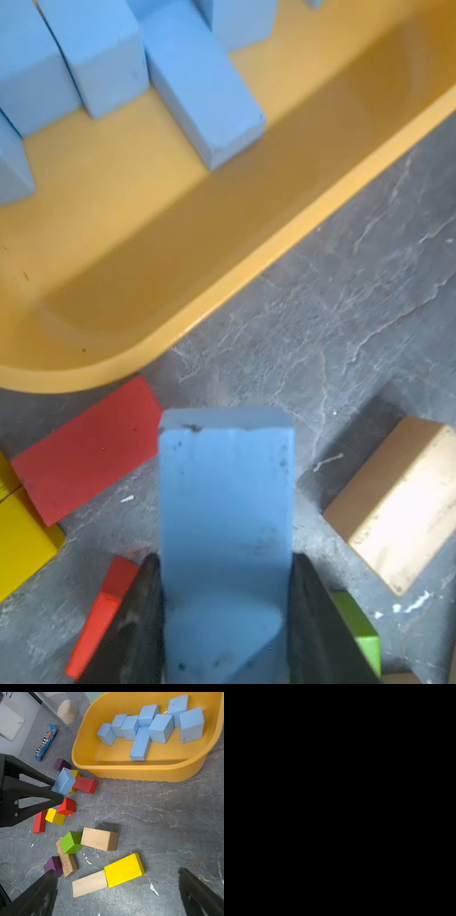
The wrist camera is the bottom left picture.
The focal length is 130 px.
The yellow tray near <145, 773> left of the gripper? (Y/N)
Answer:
N
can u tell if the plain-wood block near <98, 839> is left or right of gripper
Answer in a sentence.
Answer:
The plain-wood block near <98, 839> is positioned to the gripper's left.
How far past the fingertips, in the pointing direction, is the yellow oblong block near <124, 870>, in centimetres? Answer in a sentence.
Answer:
Counting only the direction the gripper points, the yellow oblong block near <124, 870> is ahead of the jaw tips by 6.6 cm.
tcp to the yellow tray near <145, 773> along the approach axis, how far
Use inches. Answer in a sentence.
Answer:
Projected onto the approach axis, the distance from the fingertips to the yellow tray near <145, 773> comes to 4.6 in.
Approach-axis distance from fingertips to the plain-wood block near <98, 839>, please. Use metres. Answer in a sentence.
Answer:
Along the tool axis, the plain-wood block near <98, 839> sits beyond the tool tip by 0.102 m.
